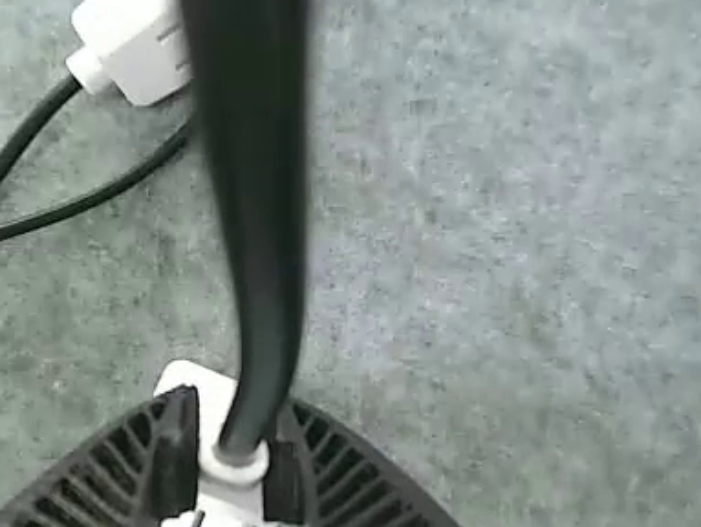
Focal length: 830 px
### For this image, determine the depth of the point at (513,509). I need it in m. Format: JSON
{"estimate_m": 0.198}

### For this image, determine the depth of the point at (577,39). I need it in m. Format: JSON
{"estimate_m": 0.244}

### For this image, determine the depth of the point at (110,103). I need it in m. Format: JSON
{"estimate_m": 0.223}

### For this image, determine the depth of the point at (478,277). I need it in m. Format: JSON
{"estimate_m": 0.220}

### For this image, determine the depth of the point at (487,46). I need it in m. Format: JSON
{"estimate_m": 0.244}

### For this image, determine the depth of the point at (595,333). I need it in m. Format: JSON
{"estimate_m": 0.214}

